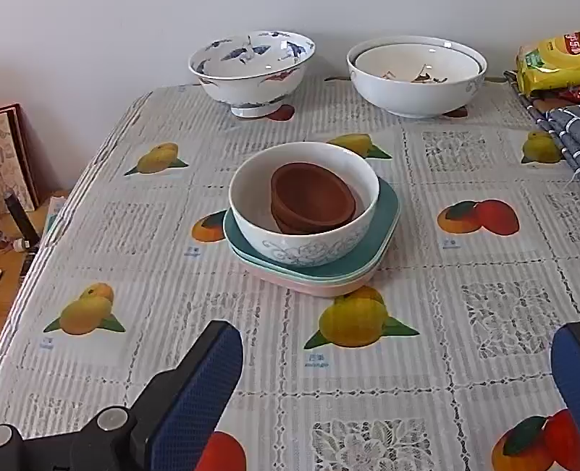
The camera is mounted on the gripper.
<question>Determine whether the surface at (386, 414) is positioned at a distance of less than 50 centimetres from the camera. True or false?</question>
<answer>true</answer>
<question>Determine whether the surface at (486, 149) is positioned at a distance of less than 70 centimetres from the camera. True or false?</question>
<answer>true</answer>
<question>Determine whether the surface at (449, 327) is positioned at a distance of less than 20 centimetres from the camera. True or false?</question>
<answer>false</answer>
